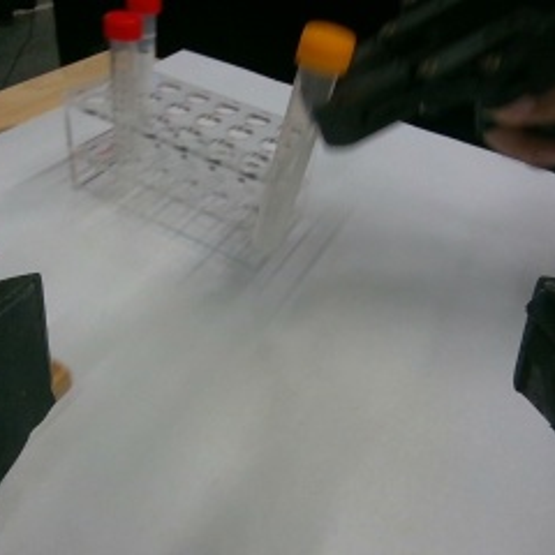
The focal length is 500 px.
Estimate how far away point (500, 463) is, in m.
0.248
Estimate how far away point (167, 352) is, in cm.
27.5
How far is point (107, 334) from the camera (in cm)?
28.0
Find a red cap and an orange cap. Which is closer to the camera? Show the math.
Red cap: pixel (121, 21), depth ≈ 28.2 cm
Orange cap: pixel (327, 47), depth ≈ 19.0 cm
Comparison: 19.0 < 28.2
Closer: orange cap
